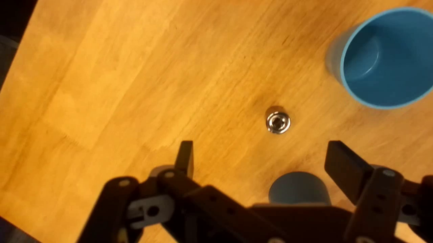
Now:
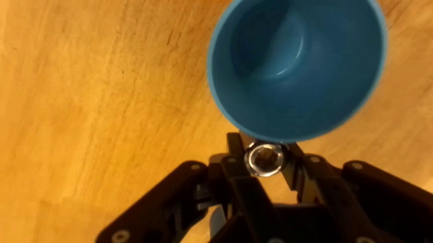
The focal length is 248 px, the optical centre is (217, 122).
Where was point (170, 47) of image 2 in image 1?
[283, 46]
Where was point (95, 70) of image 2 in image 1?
[225, 52]
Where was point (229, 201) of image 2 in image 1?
on the gripper
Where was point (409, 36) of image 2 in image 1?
out of view
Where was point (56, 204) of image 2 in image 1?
[153, 151]
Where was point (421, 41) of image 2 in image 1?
out of view
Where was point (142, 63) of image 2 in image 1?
[260, 53]
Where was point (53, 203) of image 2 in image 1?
[151, 149]
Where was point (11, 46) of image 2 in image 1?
[174, 26]
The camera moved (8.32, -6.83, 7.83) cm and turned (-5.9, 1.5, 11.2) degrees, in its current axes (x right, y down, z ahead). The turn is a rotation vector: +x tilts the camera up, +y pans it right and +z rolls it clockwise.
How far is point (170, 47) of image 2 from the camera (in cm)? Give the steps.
Match in image 1: (283, 46)
Lens distortion: small
With the camera's turn undone = (283, 46) rotated by (5.9, -1.5, -11.2) degrees = (260, 6)
Parallax in x = 260 − 170 = 90 px
Pixels from centre = 260 − 217 = 43 px
Depth = (focal length × move right − pixels from centre × move ahead) ÷ parallax = (248 × 8.32 − 43 × 7.83) ÷ 90 = (2063.36 − 336.69) ÷ 90 = 1726.67 ÷ 90 = 19.2 cm
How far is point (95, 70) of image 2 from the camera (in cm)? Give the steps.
Match in image 1: (225, 52)
Lens distortion: small
With the camera's turn undone = (225, 52) rotated by (5.9, -1.5, -11.2) degrees = (202, 24)
Parallax in x = 202 − 95 = 107 px
Pixels from centre = 202 − 217 = -15 px
Depth = (focal length × move right − pixels from centre × move ahead) ÷ parallax = (248 × 8.32 − (-15) × 7.83) ÷ 107 = (2063.36 − (-117.45)) ÷ 107 = 2180.81 ÷ 107 = 20.4 cm
